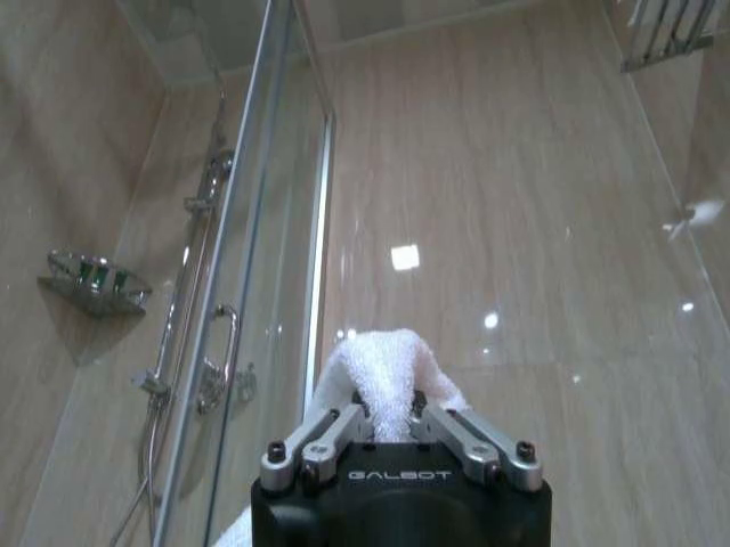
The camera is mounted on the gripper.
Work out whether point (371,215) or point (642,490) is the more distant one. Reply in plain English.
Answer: Comparing how far point (371,215) and point (642,490) are from the camera, the farther is point (371,215).
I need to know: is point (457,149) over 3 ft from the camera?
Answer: Yep.
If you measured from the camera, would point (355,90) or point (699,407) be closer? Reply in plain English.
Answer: Out of point (355,90) and point (699,407), closest to the camera is point (699,407).
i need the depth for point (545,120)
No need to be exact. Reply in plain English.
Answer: The distance from the camera to point (545,120) is 4 ft.
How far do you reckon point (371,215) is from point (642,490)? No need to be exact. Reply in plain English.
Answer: The actual distance between point (371,215) and point (642,490) is close to 3 ft.
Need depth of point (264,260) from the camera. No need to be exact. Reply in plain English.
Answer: Measured from the camera, point (264,260) is 3 ft away.
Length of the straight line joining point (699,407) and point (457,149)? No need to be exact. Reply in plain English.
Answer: A straight line from point (699,407) to point (457,149) would be 3 ft long.
